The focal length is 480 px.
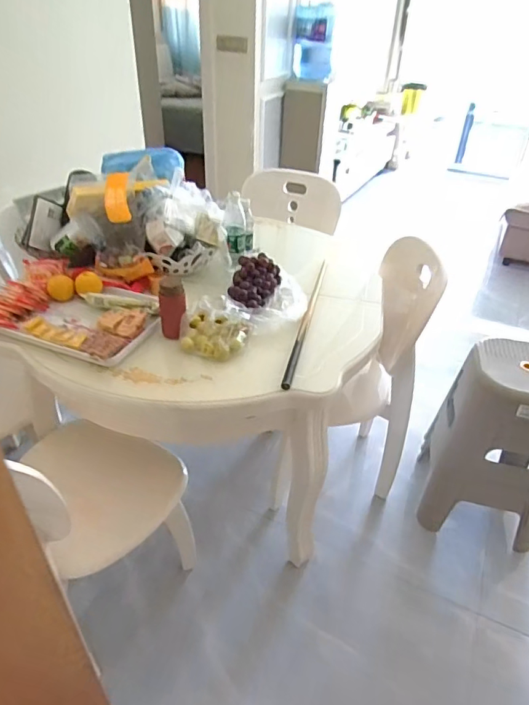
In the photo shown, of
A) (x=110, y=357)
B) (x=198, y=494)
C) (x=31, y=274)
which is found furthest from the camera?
(x=198, y=494)

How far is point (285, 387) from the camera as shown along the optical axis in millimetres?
998

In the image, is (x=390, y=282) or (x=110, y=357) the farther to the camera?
(x=390, y=282)

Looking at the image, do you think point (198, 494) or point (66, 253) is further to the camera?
point (198, 494)

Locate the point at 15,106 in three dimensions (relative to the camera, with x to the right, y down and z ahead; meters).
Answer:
(-0.851, -0.839, 1.645)

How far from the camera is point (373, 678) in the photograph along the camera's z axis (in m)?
1.255

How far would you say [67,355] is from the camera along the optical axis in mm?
1000

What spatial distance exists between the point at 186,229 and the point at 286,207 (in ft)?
2.410

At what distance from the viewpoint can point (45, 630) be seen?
665mm

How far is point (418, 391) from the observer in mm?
2588

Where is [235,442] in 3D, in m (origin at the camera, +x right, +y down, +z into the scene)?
(-0.102, 0.321, 1.719)

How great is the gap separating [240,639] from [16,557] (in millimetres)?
976

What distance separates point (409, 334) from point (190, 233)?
645 mm

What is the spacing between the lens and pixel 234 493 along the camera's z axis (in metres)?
1.640

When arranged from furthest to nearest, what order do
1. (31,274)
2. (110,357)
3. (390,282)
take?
(390,282), (31,274), (110,357)

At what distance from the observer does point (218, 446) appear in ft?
5.566

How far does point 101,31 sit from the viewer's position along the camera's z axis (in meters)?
1.788

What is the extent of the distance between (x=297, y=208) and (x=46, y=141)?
0.978 m

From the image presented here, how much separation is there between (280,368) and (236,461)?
0.759 meters

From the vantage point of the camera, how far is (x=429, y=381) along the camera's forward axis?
259.9 cm

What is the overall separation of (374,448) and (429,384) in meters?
0.856

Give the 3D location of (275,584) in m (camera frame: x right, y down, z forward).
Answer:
(0.034, 0.694, 1.440)

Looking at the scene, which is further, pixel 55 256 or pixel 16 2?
pixel 16 2
